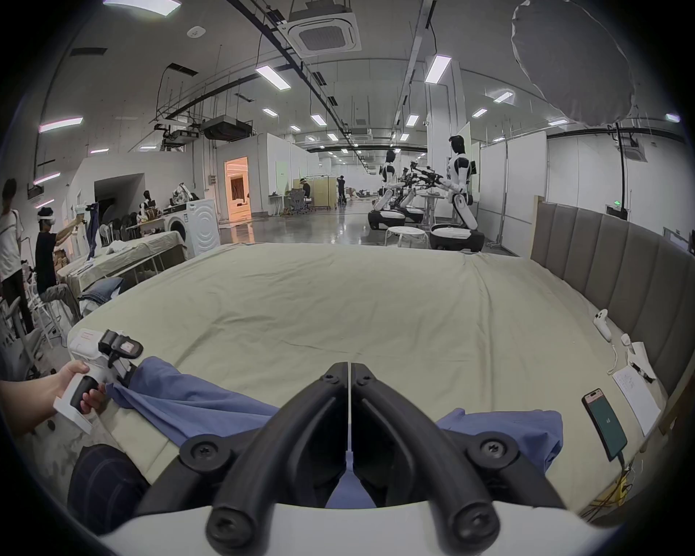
Q1. From where the camera is, is the point at x=502, y=145 the more distant one compared to the point at x=259, y=382? True or false?
A1. True

Q2. How much distance separates the camera from the point at x=193, y=276? Answer in a sentence.
A2. The point at x=193, y=276 sits about 0.72 m away.

Q3. how far away is the point at x=222, y=177 from the camera in this shot
Answer in a sentence.
A3. The point at x=222, y=177 sits about 6.57 m away.

Q4. Is the point at x=488, y=180 located more distant from the camera compared to the point at x=194, y=150? True or false?
A4. False

Q5. camera to the point at x=224, y=183 distance pls
Tell me briefly.
A5. 6.65 m or so.

Q6. Estimate the real-world distance between the point at x=488, y=180 and the point at x=224, y=183. Tell me briefly.
A6. About 8.51 m apart.

Q7. What is the distance between the point at x=259, y=382 and the point at x=194, y=150, measured point to point? Tell me briefly.
A7. Roughly 9.01 m in a straight line.

Q8. Judging from the image, how far is the point at x=222, y=177 from the point at x=502, y=145? Answer in a sentence.
A8. The distance is about 8.79 m.

